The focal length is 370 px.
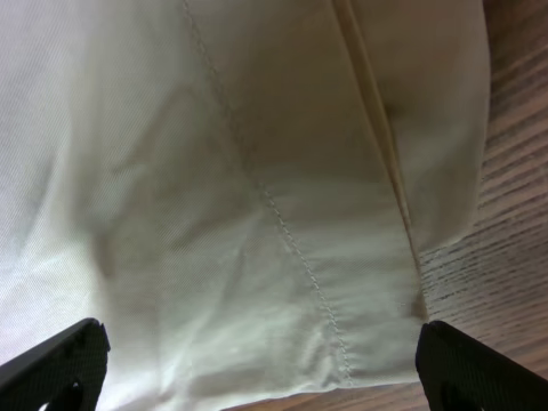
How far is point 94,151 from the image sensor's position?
0.102m

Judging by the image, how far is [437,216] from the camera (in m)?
0.104

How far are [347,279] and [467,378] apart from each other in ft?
0.154

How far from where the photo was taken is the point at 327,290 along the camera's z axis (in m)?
0.120

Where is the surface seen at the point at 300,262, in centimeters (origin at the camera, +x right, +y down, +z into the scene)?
(0.8, 1.7, 11.5)

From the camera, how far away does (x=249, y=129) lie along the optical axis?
95 mm

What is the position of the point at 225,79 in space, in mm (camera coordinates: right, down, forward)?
(-12, -30, 88)

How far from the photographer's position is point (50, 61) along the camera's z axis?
0.294 ft

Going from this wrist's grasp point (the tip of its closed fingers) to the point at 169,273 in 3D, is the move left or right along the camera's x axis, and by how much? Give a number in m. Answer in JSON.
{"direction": "left", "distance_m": 0.032}

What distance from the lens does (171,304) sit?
0.132m

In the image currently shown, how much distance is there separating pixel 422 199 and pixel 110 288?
10.8cm

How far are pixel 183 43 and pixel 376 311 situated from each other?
0.099 metres

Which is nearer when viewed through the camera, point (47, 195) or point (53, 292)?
point (47, 195)

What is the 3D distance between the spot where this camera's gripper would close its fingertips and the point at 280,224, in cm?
3.3

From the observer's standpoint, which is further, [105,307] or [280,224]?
[105,307]

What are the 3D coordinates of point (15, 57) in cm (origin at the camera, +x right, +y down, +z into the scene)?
(-6.5, -3.7, 9.0)

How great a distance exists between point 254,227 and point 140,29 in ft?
0.196

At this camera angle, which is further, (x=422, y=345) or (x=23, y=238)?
(x=23, y=238)

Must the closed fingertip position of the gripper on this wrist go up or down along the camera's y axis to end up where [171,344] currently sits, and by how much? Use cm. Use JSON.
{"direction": "down", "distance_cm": 2.0}

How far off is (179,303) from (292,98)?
0.083m

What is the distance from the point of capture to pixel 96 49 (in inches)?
3.42

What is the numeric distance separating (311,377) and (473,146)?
3.99 inches

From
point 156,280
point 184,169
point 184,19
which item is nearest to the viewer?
point 184,19

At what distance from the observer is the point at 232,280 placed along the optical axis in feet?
0.401

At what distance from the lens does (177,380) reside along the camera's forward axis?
0.517 ft

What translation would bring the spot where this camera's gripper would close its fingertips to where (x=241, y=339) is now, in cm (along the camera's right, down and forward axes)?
(-0.9, 1.5, 4.3)

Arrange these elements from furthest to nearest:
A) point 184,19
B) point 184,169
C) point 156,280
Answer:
point 156,280 → point 184,169 → point 184,19
